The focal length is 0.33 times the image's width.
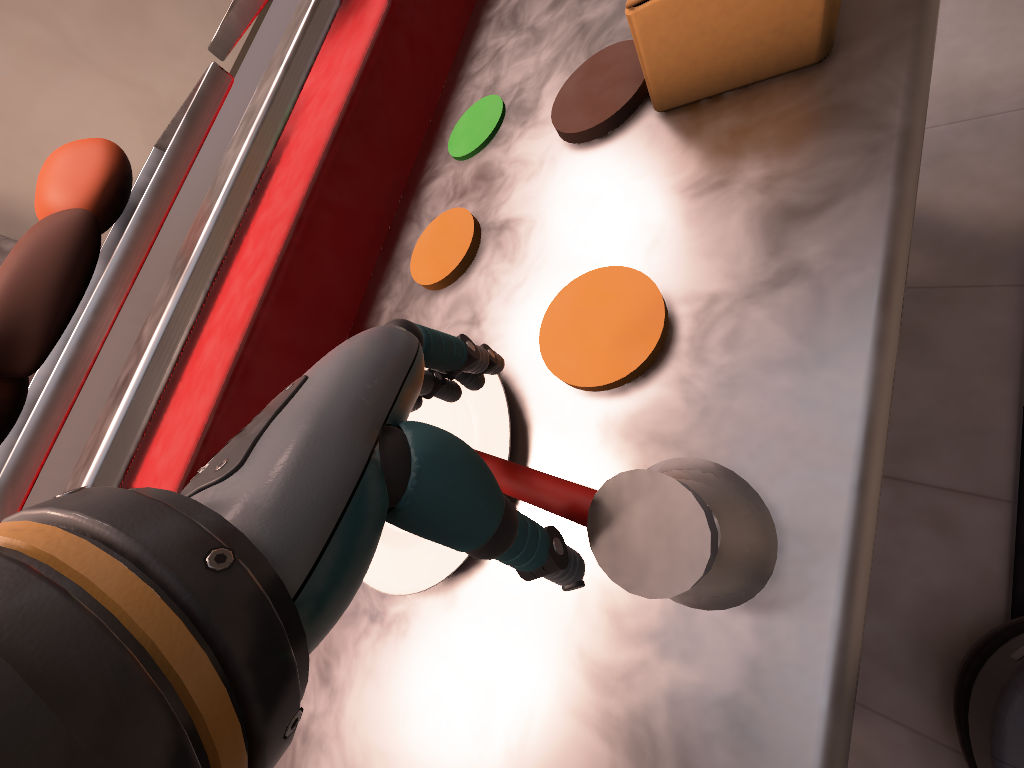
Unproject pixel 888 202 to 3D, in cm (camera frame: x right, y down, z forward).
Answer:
(23.2, -11.2, 22.7)

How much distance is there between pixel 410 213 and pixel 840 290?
1.745 ft

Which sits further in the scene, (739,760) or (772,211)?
(772,211)

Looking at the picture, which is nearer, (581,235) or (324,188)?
(581,235)

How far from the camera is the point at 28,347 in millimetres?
638

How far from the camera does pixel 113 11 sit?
6.480 feet

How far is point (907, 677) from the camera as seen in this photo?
69.5 cm

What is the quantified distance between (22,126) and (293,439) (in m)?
3.182

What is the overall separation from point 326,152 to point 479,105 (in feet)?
0.809

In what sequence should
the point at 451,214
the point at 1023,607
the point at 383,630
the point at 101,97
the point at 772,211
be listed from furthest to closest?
the point at 101,97
the point at 1023,607
the point at 451,214
the point at 383,630
the point at 772,211

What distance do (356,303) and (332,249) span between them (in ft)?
0.295

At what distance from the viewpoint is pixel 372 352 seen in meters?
0.112

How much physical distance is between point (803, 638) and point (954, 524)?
90.0cm

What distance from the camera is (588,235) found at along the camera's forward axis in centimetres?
35.2

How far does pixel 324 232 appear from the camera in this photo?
0.572 m

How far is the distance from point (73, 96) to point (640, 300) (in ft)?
10.543

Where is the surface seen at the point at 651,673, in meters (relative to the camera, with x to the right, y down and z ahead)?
(0.084, 0.175, 0.222)

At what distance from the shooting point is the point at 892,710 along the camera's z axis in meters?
0.693

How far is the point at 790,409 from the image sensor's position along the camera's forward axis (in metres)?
0.223

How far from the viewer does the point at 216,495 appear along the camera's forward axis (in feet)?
0.234

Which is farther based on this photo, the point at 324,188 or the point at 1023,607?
the point at 1023,607

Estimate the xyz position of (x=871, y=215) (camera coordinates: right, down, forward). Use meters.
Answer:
(0.224, -0.105, 0.229)

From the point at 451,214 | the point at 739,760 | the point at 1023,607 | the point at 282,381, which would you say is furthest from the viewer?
the point at 1023,607
